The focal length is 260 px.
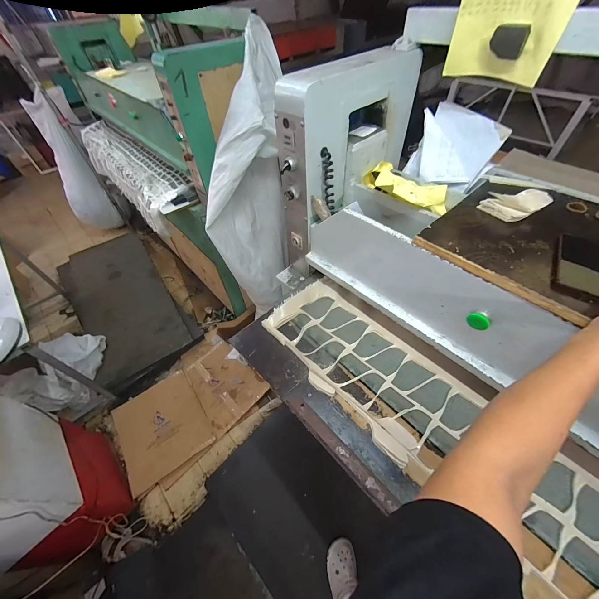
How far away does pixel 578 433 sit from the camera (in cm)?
48.9

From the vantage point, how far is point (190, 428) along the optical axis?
161.6 cm

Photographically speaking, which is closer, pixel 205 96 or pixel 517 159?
pixel 205 96

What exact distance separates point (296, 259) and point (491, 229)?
564 mm

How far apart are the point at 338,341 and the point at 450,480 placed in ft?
1.621

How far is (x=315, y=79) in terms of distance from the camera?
1.837 feet

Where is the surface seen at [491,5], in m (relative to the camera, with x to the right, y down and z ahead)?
(0.405, -0.621, 0.550)

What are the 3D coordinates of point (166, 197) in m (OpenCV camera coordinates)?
(-0.688, -0.525, 1.354)

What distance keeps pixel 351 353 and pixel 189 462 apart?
1.375 meters

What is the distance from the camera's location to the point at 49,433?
1.108m

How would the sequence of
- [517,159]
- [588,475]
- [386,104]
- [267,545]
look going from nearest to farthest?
[588,475], [386,104], [267,545], [517,159]

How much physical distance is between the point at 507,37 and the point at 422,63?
22.4 cm

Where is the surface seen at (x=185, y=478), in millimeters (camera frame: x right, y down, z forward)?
(-639, 1006, 1483)

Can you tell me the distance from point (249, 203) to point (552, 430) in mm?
1307

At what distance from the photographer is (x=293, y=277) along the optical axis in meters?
0.971

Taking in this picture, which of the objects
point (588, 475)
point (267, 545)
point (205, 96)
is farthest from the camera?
point (267, 545)

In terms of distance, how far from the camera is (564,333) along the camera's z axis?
0.425 m

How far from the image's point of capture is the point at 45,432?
3.561ft

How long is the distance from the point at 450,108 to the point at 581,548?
103.5 centimetres

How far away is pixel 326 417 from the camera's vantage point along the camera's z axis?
0.623 meters

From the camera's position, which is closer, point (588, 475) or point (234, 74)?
point (588, 475)

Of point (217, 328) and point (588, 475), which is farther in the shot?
point (217, 328)

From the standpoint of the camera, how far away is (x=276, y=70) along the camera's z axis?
1.045 m
